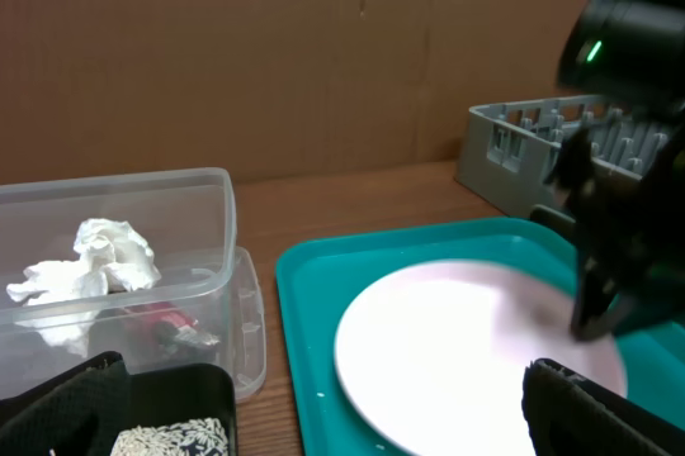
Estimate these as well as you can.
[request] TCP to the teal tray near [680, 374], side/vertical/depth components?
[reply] right: 256 mm, down: 153 mm and forward: 149 mm
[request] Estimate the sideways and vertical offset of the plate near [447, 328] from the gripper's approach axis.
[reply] right: 96 mm and down: 148 mm
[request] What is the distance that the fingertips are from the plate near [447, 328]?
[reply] 263 mm
